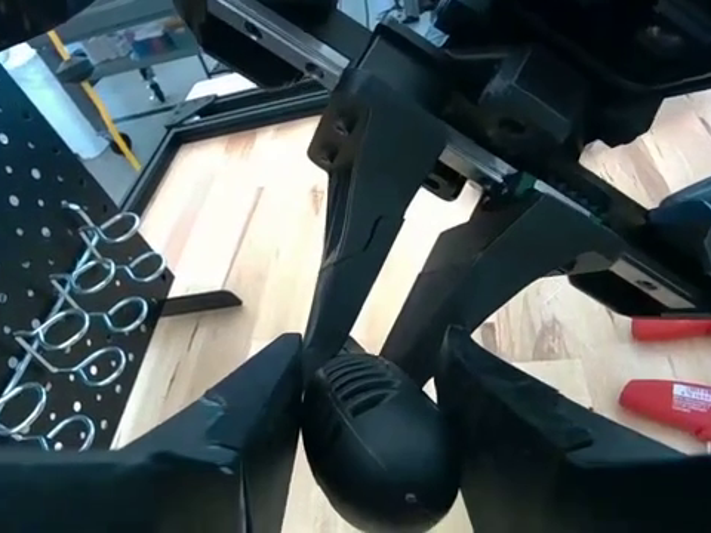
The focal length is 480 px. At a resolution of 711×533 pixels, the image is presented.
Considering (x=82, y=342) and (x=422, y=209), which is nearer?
(x=82, y=342)

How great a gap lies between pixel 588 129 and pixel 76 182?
1.023 feet

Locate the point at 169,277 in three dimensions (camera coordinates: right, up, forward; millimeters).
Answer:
(-156, -9, 395)

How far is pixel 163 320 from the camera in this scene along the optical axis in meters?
0.400

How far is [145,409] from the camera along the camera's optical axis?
34.1 cm

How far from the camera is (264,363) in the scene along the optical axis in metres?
0.085

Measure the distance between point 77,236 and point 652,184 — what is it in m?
0.411

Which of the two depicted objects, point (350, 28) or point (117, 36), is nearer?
point (350, 28)

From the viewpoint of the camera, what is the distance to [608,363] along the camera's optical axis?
283 mm

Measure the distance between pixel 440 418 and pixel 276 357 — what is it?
1.27 inches

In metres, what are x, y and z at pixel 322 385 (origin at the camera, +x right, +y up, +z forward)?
(-0.007, -0.023, 0.093)

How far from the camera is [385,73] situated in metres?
0.118

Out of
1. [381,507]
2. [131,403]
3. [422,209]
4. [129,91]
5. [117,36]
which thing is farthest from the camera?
[129,91]

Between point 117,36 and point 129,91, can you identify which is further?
point 129,91

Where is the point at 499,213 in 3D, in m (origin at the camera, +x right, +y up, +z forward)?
(0.039, 0.014, 0.131)

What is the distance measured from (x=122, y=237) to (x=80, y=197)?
0.128 feet

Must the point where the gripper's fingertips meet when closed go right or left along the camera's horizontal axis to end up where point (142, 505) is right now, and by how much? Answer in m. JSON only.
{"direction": "left", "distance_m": 0.021}

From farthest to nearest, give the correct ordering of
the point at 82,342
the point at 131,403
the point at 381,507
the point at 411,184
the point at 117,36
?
the point at 117,36, the point at 131,403, the point at 82,342, the point at 411,184, the point at 381,507

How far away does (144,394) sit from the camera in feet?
1.149

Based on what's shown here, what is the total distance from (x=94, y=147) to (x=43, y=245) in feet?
8.097

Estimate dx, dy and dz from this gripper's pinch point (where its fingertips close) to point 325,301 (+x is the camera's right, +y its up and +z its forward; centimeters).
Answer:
(-1.2, 1.1, 1.1)

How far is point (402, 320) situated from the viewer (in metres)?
0.141

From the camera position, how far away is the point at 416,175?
4.65 inches

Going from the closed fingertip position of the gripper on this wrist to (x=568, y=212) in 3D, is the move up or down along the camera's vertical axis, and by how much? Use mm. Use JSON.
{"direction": "up", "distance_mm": 33}

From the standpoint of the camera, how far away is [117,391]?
0.313 metres

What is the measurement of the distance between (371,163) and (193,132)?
55.8 cm

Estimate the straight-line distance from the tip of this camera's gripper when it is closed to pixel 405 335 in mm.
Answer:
24
